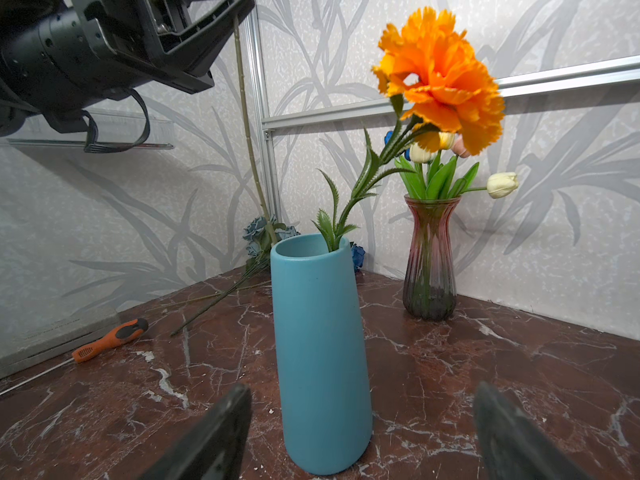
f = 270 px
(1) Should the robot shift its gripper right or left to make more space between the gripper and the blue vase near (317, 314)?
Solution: right
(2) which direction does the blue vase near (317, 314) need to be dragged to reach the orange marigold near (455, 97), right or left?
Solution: right
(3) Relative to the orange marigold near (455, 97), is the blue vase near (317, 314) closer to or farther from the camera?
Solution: farther
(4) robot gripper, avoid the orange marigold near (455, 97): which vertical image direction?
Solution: down
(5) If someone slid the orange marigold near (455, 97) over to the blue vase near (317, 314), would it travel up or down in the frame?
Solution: down
